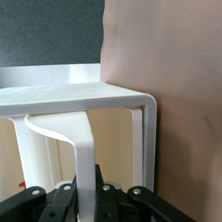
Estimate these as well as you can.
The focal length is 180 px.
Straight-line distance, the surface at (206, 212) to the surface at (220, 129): 7.1 cm.
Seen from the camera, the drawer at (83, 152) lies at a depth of 12.0 cm.
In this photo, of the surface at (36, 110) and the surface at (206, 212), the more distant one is the surface at (36, 110).
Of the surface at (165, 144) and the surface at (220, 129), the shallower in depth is the surface at (220, 129).
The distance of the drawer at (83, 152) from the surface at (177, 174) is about 11.4 cm.
